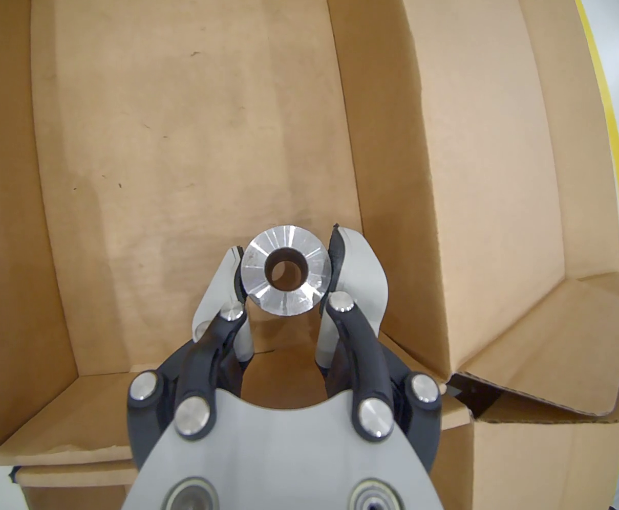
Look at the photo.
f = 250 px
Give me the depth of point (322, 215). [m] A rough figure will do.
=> about 0.17 meters
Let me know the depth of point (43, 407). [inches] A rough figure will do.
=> about 5 inches
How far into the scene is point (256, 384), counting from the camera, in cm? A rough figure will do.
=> about 13 centimeters
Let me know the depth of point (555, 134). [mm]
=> about 210 millimeters
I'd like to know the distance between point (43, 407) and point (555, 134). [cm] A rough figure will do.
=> about 43 centimeters
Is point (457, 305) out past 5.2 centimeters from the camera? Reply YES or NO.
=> YES
